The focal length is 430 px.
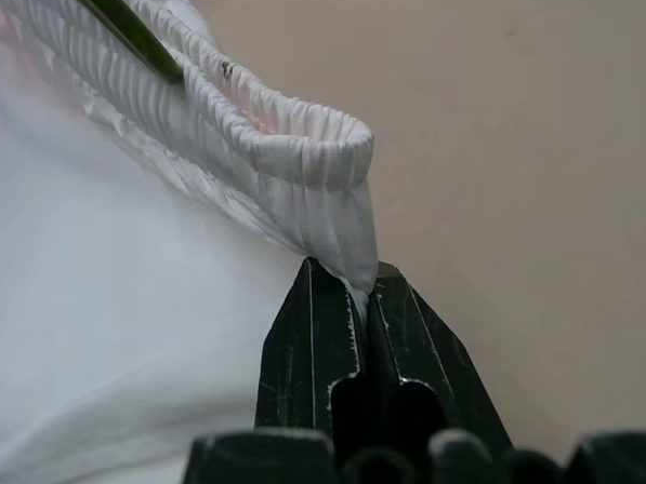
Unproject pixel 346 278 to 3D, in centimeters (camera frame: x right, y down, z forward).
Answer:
(0.4, 0.6, 7.2)

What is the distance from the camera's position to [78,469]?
0.376ft

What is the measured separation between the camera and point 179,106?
0.09 meters

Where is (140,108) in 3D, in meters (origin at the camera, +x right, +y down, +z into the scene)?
(-0.048, -0.035, 0.110)

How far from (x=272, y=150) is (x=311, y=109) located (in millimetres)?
14

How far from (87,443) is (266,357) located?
0.286ft

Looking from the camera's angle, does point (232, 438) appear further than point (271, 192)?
No

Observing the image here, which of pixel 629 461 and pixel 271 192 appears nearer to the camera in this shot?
pixel 629 461

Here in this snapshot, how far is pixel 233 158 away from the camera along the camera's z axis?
82 mm

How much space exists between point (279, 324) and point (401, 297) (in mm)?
20

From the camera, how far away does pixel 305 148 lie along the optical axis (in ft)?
0.20

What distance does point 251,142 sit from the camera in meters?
0.07

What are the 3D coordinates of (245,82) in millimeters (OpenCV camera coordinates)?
(-15, -31, 84)

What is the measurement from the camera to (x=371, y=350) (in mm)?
66

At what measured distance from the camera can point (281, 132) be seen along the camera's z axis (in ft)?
0.26

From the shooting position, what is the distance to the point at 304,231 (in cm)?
7.3

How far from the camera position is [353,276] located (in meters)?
0.07
